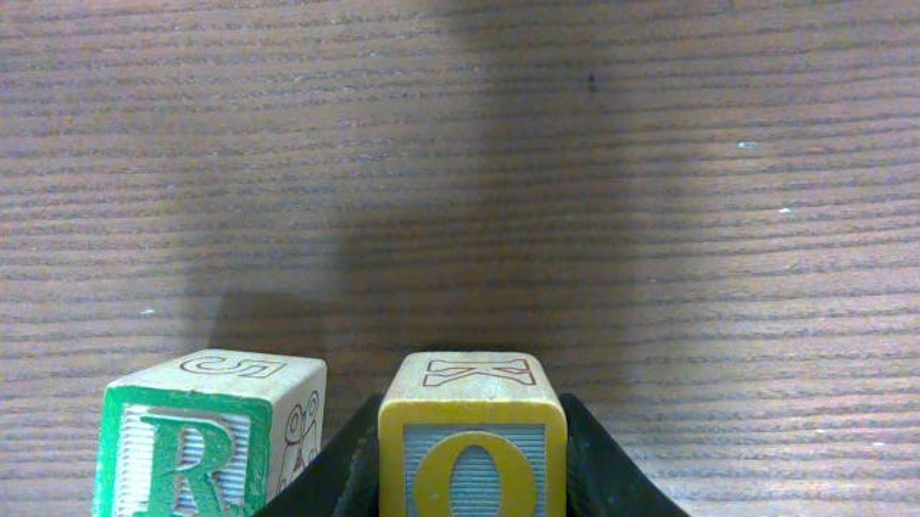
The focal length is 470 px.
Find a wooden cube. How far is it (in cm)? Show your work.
Position in the image: (470, 424)
Endpoints: (378, 434), (565, 434)
Size in pixels = 565 - 378 = 187 px
Real size ≈ 3.0 cm
Depth = focal length × real size / size in pixels = 470 × 3.0 / 187 = 7.5 cm
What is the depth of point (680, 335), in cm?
10.8
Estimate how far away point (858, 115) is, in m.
0.107
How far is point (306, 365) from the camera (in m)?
0.102
